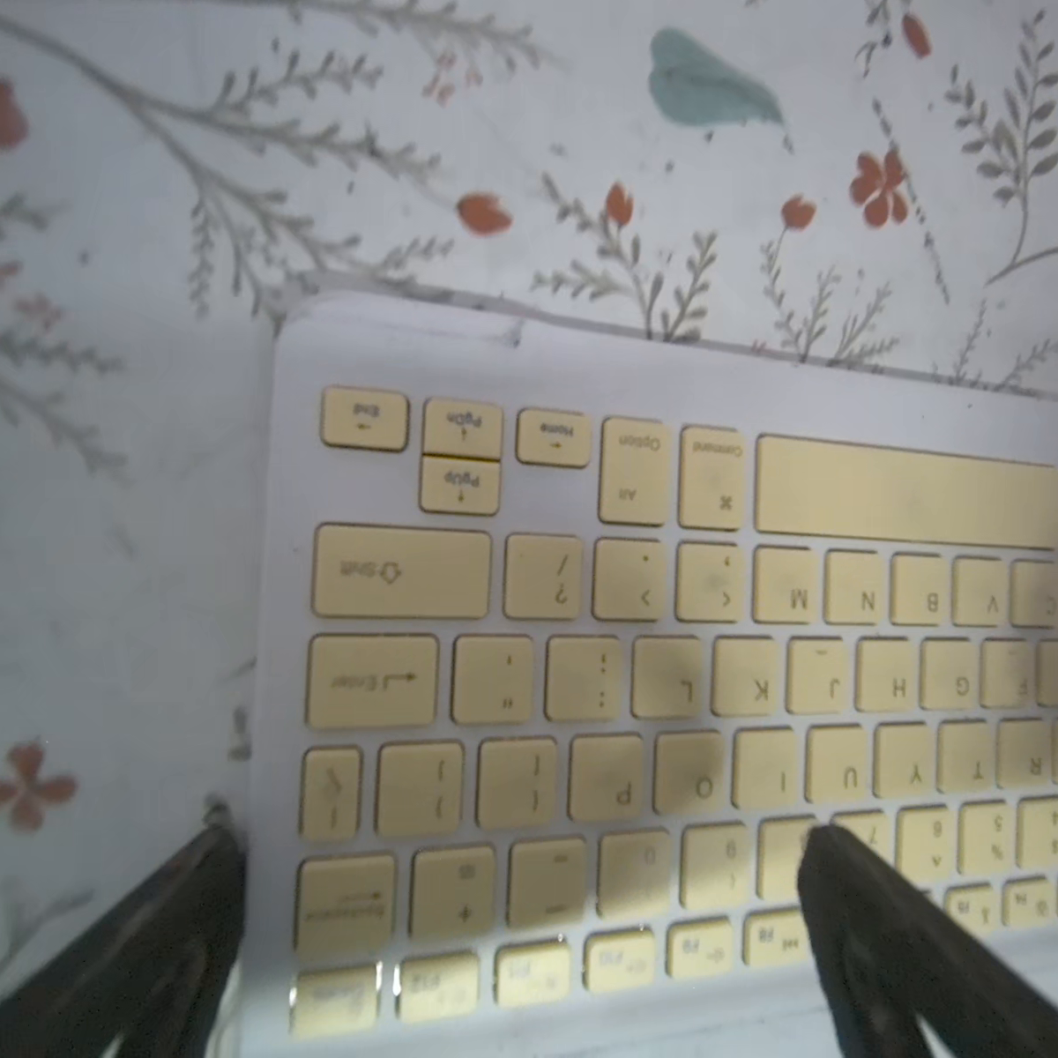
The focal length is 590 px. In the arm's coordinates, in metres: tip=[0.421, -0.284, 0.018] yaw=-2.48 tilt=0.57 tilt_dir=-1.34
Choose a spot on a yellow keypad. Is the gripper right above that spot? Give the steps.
Yellow keypad: at (742, 659)
Spot straight below the gripper: (546, 857)
Offset right in the image: about 0.037 m
Offset up in the image: about 0.028 m
Image right, in the arm's axes = (cos(yaw), sin(yaw)) = (cos(-2.48), sin(-2.48)) = (-0.789, -0.614)
Image up, in the arm's axes = (-sin(yaw), cos(yaw)) = (0.614, -0.789)
Move = offset right * image right + offset up * image up = 0.037 * (-0.789, -0.614) + 0.028 * (0.614, -0.789) = (-0.012, -0.045) m
Goal = tip + move = (0.421, -0.284) + (-0.012, -0.045) = (0.409, -0.329) m
Distance to move = sqrt((-0.012)^2 + (-0.045)^2) = 0.047 m
Lined up (within 0.02 m)? 0.047 >= 0.02, so no
